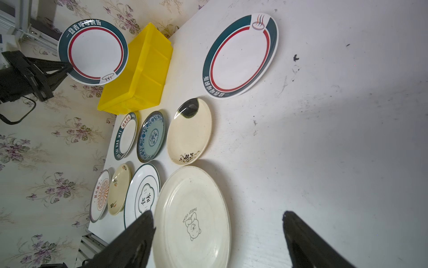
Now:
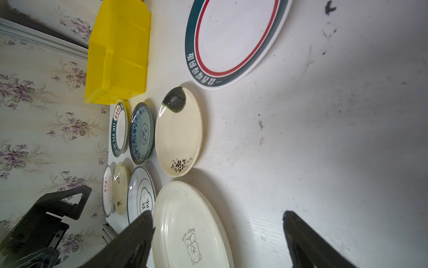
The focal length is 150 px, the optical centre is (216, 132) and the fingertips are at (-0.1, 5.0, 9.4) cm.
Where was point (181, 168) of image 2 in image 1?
[189, 160]
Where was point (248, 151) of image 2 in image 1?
[245, 141]
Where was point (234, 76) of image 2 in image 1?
[238, 91]
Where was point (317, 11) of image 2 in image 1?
[289, 59]
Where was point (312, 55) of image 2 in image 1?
[286, 81]
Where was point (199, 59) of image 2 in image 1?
[213, 81]
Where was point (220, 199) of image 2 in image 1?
[221, 179]
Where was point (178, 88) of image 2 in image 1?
[194, 99]
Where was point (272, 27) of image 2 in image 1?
[264, 64]
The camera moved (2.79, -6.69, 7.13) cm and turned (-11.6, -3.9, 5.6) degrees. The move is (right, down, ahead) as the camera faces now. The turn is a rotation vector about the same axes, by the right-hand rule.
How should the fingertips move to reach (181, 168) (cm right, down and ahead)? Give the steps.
Same point in image 1: (189, 160)
Lens distortion: small
With the camera's turn undone = (189, 160) rotated by (11.6, 3.9, -5.6) degrees = (201, 131)
Parallax in y = 131 - 168 = -37 px
Pixels from centre = 131 - 132 = -1 px
Depth = (focal length × move down - pixels from centre × move ahead) / parallax = (150 × (-6.69) - (-1) × 7.13) / (-37) = (-1003.5 - (-7.13)) / (-37) = -996.37 / (-37) = 26.9 cm
Right of the camera ≈ -6.3 cm
Down from the camera ≈ 6.1 cm
Offset = (right, down, depth) - fingertips = (-6.3, 6.1, 26.9) - (-0.1, 5.0, 9.4) = (-6.2, 1.1, 17.5) cm
Between the fingers? no
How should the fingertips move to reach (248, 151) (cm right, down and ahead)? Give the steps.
Same point in image 1: (245, 141)
Lens distortion: small
With the camera's turn undone = (245, 141) rotated by (11.6, 3.9, -5.6) degrees = (255, 107)
Parallax in y = 107 - 151 = -44 px
Pixels from centre = 107 - 132 = -25 px
Depth = (focal length × move down - pixels from centre × move ahead) / parallax = (150 × (-6.69) - (-25) × 7.13) / (-44) = (-1003.5 - (-178.25)) / (-44) = -825.25 / (-44) = 18.8 cm
Right of the camera ≈ 4.0 cm
Down from the camera ≈ 2.2 cm
Offset = (right, down, depth) - fingertips = (4.0, 2.2, 18.8) - (-0.1, 5.0, 9.4) = (4.1, -2.8, 9.4) cm
Between the fingers? no
